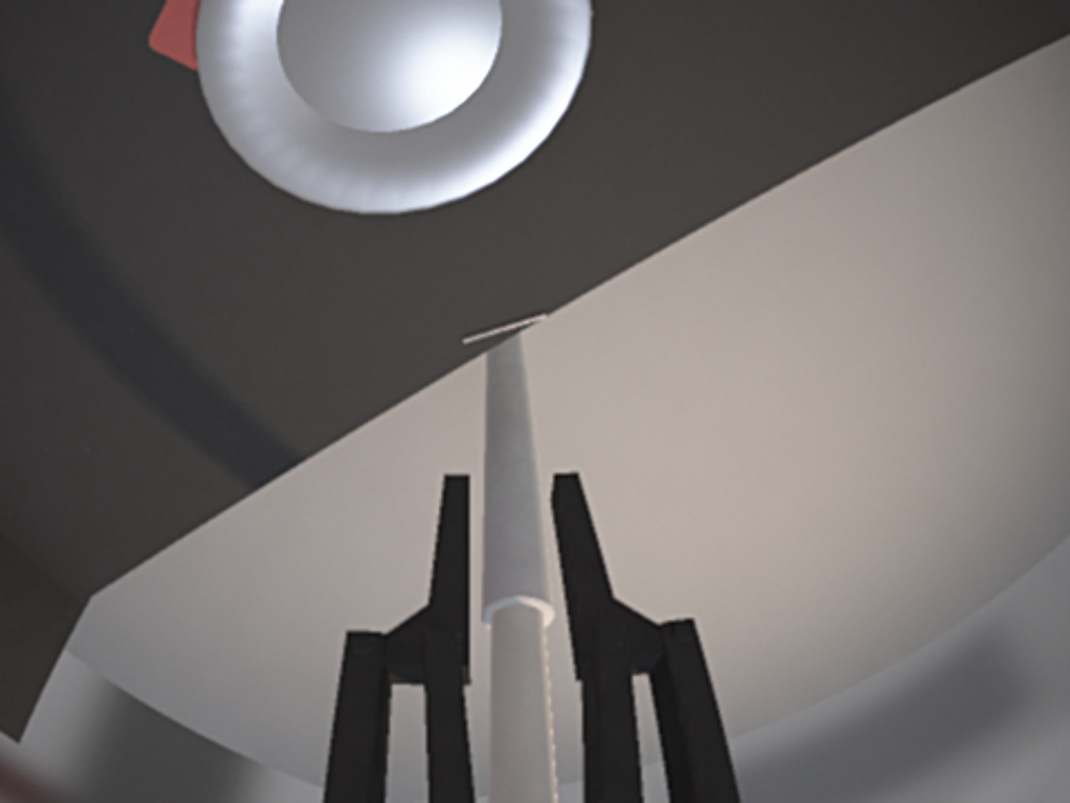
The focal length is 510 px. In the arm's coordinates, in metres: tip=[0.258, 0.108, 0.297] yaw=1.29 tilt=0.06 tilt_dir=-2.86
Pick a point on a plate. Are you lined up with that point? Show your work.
Plate: at (388, 92)
Going straight down, the gripper lands at: (496, 230)
Gap right in the picture: about -0.073 m
Gap up in the picture: about 0.103 m
Picture right, in the arm's axes = (cos(yaw), sin(yaw)) = (cos(1.29), sin(1.29)) = (0.277, 0.961)
Picture up, in the arm's axes = (-sin(yaw), cos(yaw)) = (-0.961, 0.277)
Move = gap right * picture right + gap up * picture up = -0.073 * (0.277, 0.961) + 0.103 * (-0.961, 0.277) = (-0.119, -0.042) m
New position = tip + move = (0.258, 0.108) + (-0.119, -0.042) = (0.139, 0.066) m
Distance to move = sqrt((-0.119)^2 + (-0.042)^2) = 0.126 m
Lined up (within 0.02 m)? 0.126 >= 0.02, so no
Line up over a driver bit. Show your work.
Driver bit: at (504, 326)
Going straight down, the gripper lands at: (496, 230)
Gap right in the picture: about 0.007 m
Gap up in the picture: about -0.076 m
Picture right, in the arm's axes = (cos(yaw), sin(yaw)) = (cos(1.29), sin(1.29)) = (0.277, 0.961)
Picture up, in the arm's axes = (-sin(yaw), cos(yaw)) = (-0.961, 0.277)
Move = gap right * picture right + gap up * picture up = 0.007 * (0.277, 0.961) + (-0.076) * (-0.961, 0.277) = (0.075, -0.014) m
New position = tip + move = (0.258, 0.108) + (0.075, -0.014) = (0.333, 0.094) m
Distance to move = sqrt(0.075^2 + (-0.014)^2) = 0.076 m
Lined up to begin with (within 0.02 m)? 0.076 >= 0.02, so no
